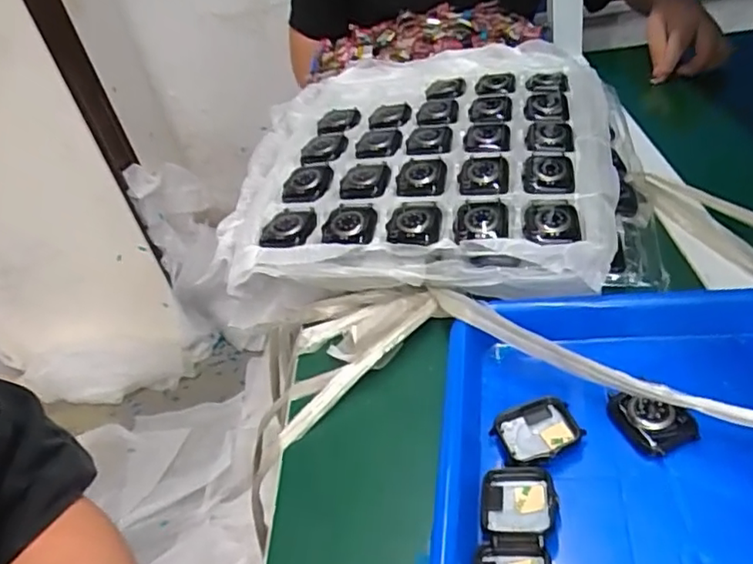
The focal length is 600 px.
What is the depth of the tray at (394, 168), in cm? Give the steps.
Opposite edges: (219, 228), (617, 228)
Physical size ≈ 36.1 cm
Size in pixels = 617 − 219 = 398 px
Distance from the camera = focal length × physical size / size in pixels = 600 × 36.1 / 398 = 54.4 cm
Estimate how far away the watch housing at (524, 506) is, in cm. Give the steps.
Opposite edges: (480, 502), (558, 502)
Physical size ≈ 4.1 cm
Size in pixels = 558 − 480 = 78 px
Distance from the camera = focal length × physical size / size in pixels = 600 × 4.1 / 78 = 31.5 cm
